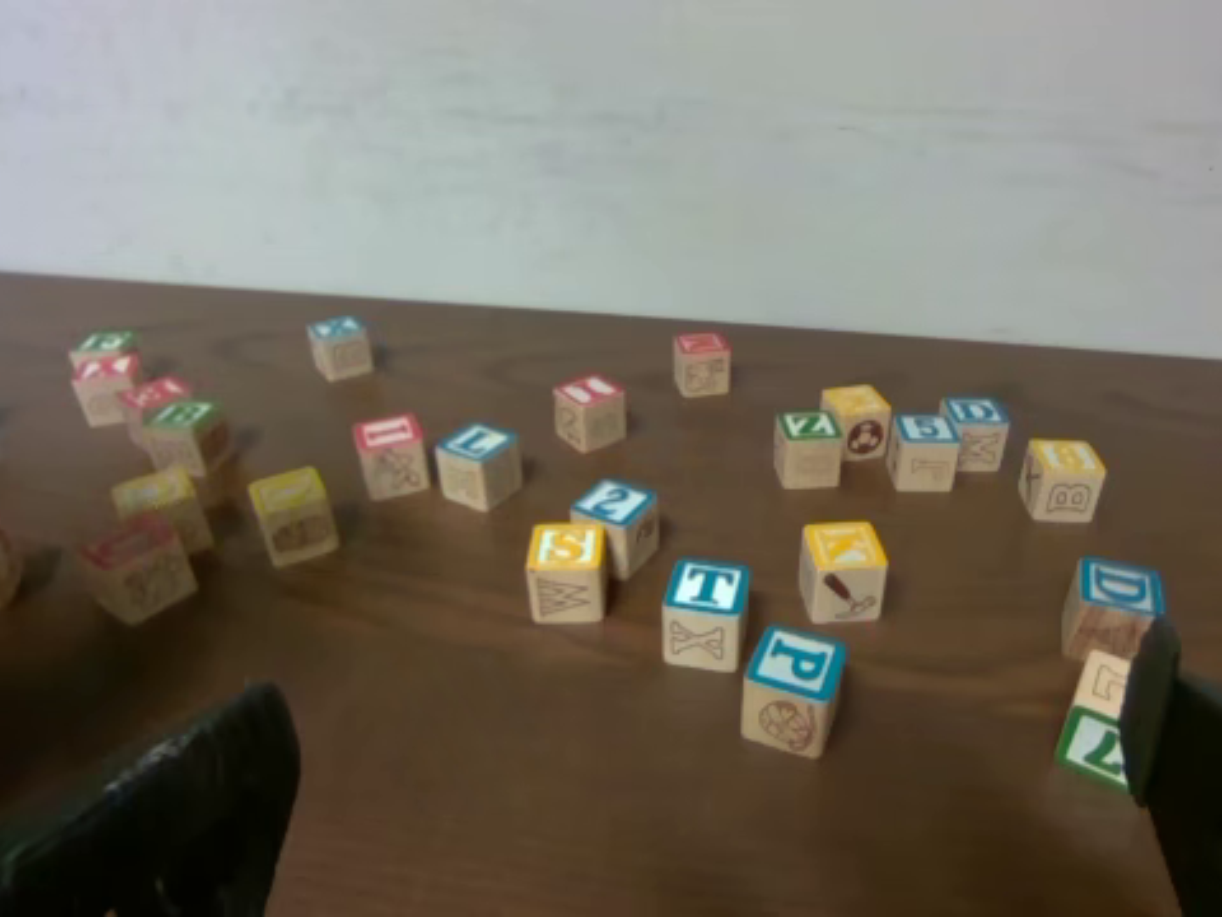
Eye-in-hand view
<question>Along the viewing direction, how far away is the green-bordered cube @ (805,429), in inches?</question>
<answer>16.6in.</answer>
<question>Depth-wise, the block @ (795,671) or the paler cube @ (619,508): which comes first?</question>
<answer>the block</answer>
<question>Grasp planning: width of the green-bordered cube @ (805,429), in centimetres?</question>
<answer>I'd put it at 3.4cm.</answer>
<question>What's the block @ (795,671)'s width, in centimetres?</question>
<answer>It measures about 3.1cm.</answer>
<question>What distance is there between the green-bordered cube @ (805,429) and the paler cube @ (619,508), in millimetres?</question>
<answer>~113mm</answer>
